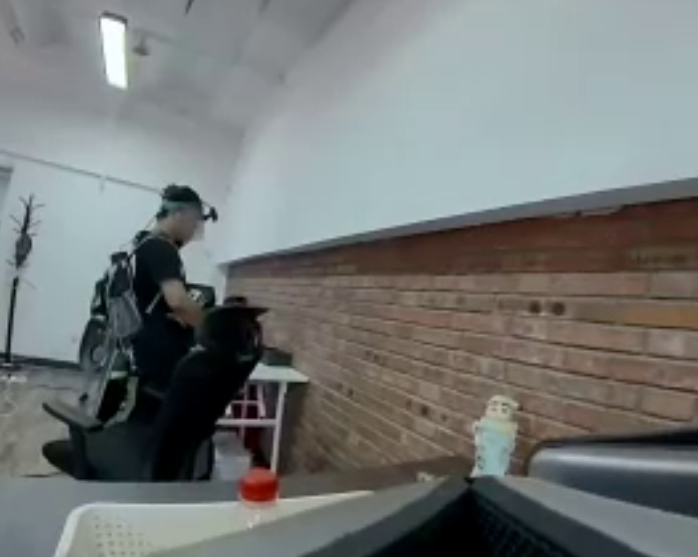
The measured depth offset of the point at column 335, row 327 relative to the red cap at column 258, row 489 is 1.6 meters.
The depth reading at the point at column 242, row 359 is 1.5 meters.
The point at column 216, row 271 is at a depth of 5.0 meters.
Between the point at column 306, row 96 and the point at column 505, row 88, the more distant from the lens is the point at column 306, row 96.
